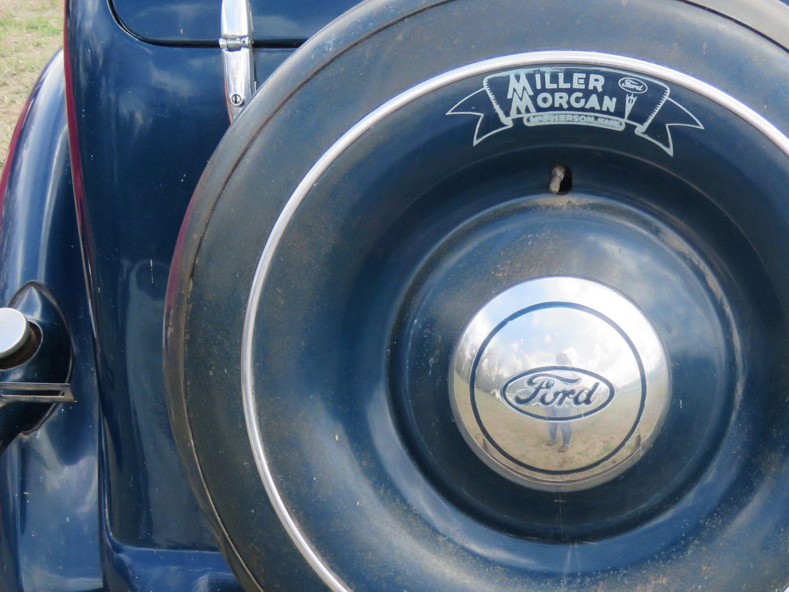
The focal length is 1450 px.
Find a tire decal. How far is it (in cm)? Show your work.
Location: (577, 101)
Edges: (462, 99), (703, 126)
Size in pixels = √((703 − 462)² + (126 − 99)²) = 243 px
Actual size ≈ 20.8 cm
Distance = focal length × actual size / size in pixels = 1450 × 20.8 / 243 = 124.1 cm
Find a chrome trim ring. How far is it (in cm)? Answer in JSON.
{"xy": [707, 94], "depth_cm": 121.9}
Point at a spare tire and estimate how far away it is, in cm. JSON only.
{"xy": [572, 343], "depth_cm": 125.8}
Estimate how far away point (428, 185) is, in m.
1.295
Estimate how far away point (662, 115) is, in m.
1.230
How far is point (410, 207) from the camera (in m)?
1.310
